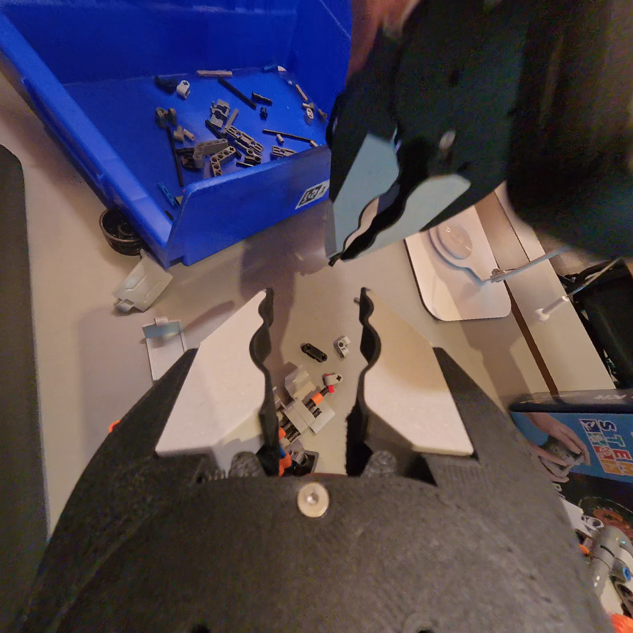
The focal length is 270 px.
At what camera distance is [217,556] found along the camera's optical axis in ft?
0.139

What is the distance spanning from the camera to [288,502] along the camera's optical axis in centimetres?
4.9

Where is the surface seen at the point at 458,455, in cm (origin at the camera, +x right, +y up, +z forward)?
(3.3, -3.2, 6.1)

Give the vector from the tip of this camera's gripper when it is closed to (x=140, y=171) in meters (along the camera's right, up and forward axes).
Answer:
(-0.150, 0.108, 0.073)

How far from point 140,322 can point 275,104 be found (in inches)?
11.69

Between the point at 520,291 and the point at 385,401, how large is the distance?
44.9 cm

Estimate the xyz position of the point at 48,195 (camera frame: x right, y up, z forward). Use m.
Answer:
(-0.196, 0.088, 0.194)

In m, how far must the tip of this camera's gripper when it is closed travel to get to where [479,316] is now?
0.284

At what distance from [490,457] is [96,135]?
0.842 feet

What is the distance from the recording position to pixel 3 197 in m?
0.170

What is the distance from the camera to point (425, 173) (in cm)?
13.8

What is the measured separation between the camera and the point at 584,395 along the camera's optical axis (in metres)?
0.273

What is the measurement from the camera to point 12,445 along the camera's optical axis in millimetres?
138

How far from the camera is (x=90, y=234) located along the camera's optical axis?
7.76 inches

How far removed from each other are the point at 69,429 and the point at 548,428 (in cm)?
41.3

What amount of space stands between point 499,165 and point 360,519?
0.518 ft

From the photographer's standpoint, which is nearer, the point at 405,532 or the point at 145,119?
the point at 405,532

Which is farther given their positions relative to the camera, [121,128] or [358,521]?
[121,128]

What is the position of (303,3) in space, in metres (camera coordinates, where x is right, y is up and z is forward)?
(-0.015, 0.349, 0.296)

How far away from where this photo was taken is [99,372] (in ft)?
0.571

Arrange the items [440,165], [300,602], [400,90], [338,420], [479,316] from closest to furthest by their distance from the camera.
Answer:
[300,602], [400,90], [440,165], [338,420], [479,316]

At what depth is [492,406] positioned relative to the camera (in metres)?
0.072

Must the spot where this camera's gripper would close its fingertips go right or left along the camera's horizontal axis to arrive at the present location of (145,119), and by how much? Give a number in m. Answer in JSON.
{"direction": "left", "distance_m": 0.156}

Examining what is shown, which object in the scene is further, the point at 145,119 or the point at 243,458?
the point at 145,119

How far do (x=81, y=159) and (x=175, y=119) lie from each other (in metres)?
0.104

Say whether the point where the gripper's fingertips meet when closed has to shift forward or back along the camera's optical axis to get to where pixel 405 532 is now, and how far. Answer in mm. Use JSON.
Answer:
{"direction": "back", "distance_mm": 107}

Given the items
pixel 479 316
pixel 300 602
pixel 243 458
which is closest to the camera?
pixel 300 602
